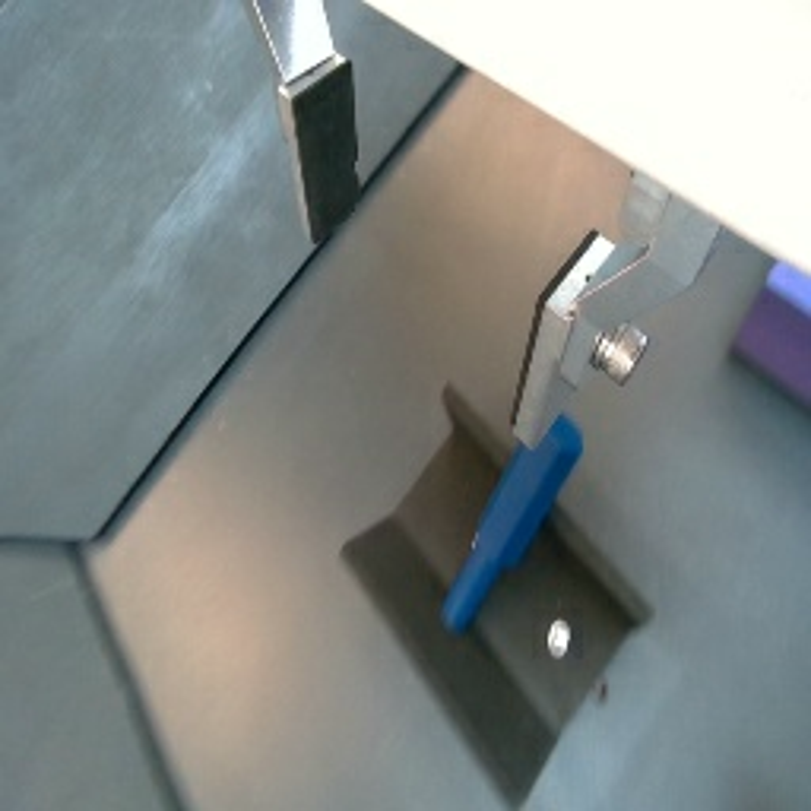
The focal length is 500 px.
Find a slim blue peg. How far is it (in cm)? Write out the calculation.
Pixel: (517, 524)
Edges: (486, 512), (533, 537)
Size in the image = sqrt((533 - 486)^2 + (537 - 512)^2) = 53 px
Physical size: about 2.2 cm
Distance = focal length * physical size / size in the image = 500 * 2.2 / 53 = 20.8 cm
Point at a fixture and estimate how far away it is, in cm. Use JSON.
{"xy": [432, 587], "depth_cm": 26.3}
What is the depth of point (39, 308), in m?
0.312
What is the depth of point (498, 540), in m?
0.219
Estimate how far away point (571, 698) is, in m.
0.238
